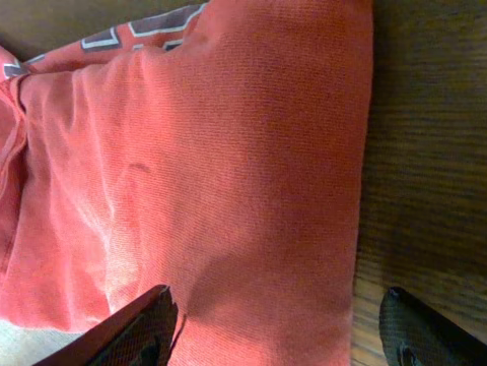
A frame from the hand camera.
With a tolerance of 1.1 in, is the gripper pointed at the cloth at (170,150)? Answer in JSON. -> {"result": false}
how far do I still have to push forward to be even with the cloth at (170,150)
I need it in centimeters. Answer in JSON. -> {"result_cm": 3.9}
